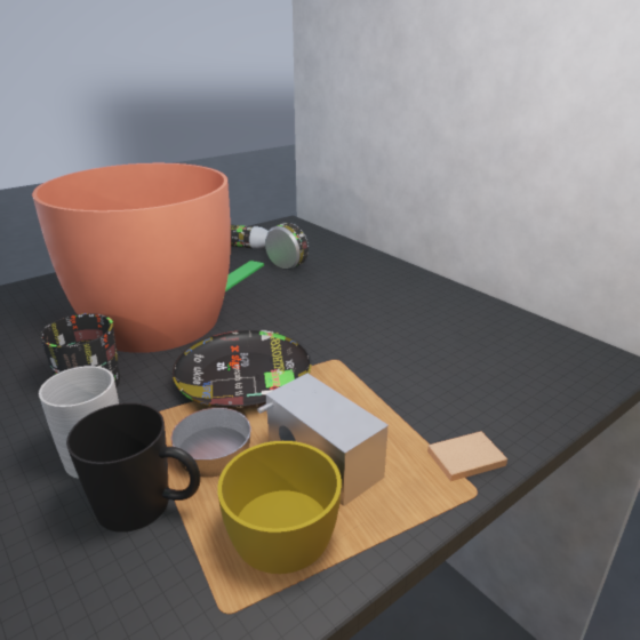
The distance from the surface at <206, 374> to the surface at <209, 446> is 15 cm.
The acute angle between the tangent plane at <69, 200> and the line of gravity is 1 degree.
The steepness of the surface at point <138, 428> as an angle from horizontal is 86 degrees.
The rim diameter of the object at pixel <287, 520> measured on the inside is 10 cm.
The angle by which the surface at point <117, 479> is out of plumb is 4 degrees.
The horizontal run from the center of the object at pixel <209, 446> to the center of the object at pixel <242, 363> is 15 cm.
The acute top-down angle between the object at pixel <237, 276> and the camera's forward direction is 26 degrees.
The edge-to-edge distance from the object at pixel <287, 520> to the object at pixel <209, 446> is 4 cm.
